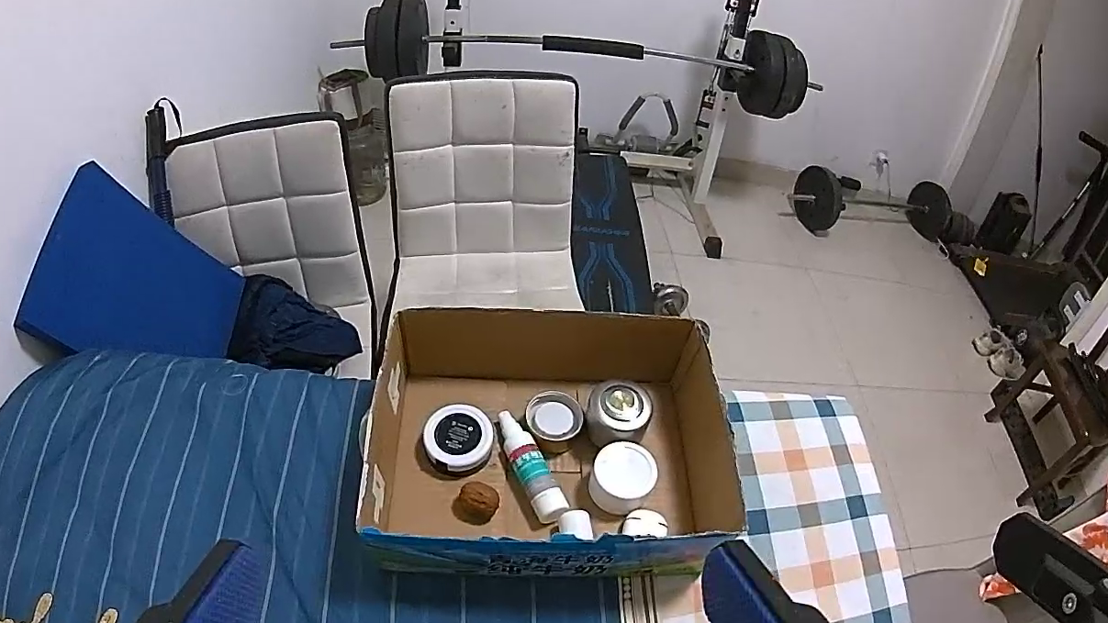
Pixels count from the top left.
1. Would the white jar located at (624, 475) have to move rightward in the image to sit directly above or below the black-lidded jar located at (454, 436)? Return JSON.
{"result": "no"}
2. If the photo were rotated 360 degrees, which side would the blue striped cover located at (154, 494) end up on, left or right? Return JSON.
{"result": "left"}
